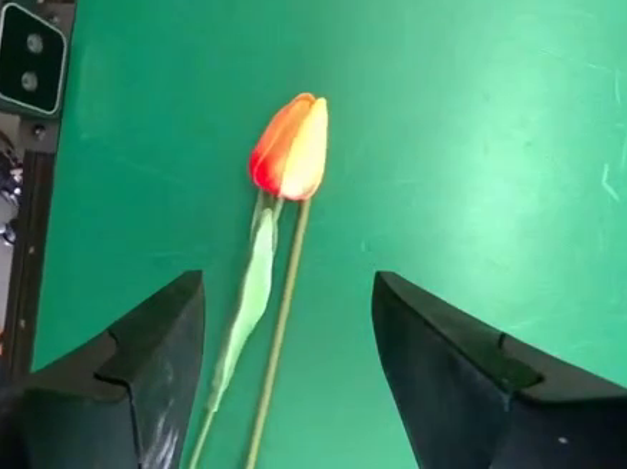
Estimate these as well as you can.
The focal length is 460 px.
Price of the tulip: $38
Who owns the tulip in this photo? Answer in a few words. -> Can't tell from the photo.
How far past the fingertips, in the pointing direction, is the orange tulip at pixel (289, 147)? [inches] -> Approximately 3.8 inches.
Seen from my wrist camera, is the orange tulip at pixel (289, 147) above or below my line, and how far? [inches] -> 0.5 inches up.
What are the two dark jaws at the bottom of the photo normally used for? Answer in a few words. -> Gripping and picking up objects.
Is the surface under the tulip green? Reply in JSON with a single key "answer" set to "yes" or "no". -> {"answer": "yes"}
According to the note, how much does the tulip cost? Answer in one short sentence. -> The tulip costs $38.
